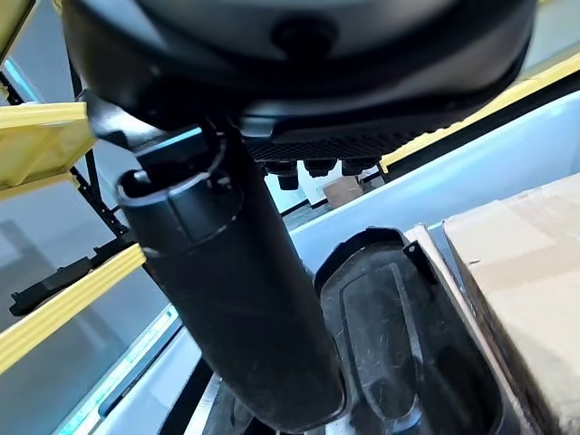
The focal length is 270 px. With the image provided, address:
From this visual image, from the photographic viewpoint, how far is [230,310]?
65 millimetres

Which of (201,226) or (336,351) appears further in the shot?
(336,351)

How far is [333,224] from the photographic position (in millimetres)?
427

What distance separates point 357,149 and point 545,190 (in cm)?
36.9

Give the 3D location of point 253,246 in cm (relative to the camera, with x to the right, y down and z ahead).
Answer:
(-0.8, 0.5, 6.2)

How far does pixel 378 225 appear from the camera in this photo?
0.41 meters

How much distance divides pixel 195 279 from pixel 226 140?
0.103ft

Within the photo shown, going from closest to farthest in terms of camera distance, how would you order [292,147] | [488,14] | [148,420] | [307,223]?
[488,14], [292,147], [148,420], [307,223]

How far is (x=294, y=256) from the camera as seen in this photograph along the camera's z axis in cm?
7.4

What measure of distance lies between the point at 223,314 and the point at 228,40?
0.183 ft

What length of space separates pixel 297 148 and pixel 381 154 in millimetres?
25

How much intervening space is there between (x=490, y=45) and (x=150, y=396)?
1.225 feet

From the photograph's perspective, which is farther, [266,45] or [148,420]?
[148,420]

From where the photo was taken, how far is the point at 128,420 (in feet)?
0.88

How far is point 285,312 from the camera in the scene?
2.71 inches

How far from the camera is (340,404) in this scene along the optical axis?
84mm

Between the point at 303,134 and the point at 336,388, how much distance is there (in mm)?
74

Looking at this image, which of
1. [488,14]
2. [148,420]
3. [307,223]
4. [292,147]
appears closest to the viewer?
[488,14]

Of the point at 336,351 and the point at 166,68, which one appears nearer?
the point at 166,68

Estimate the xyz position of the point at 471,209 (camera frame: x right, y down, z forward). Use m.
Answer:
(0.238, -0.022, 0.355)

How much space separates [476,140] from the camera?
0.35 metres

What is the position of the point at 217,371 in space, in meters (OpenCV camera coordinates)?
(-0.019, 0.038, 0.072)

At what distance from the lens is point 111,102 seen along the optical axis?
5.6 centimetres
